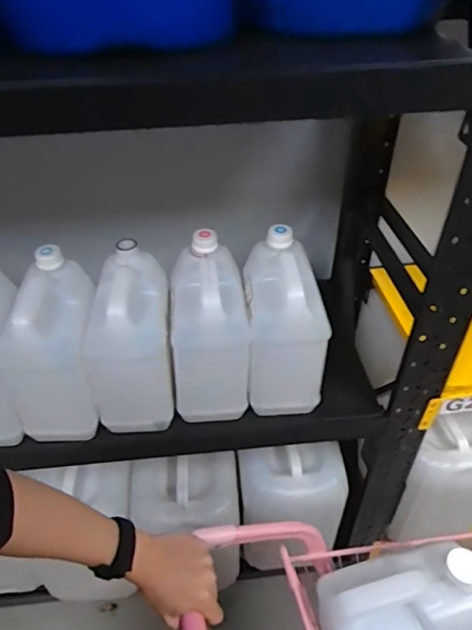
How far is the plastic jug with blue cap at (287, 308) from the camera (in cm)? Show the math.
Edges: (283, 224), (292, 414)
Physical size: about 32.5 cm
Size in the image = sqrt((292 - 283)^2 + (414 - 224)^2) = 190 px
Focal length: about 490 px
Depth = focal length * physical size / size in the image = 490 * 32.5 / 190 = 83.8 cm
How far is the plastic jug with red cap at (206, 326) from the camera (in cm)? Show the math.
Edges: (203, 228), (215, 421)
Physical size: about 32.8 cm
Size in the image = sqrt((215 - 203)^2 + (421 - 228)^2) = 193 px
Depth = focal length * physical size / size in the image = 490 * 32.8 / 193 = 83.3 cm
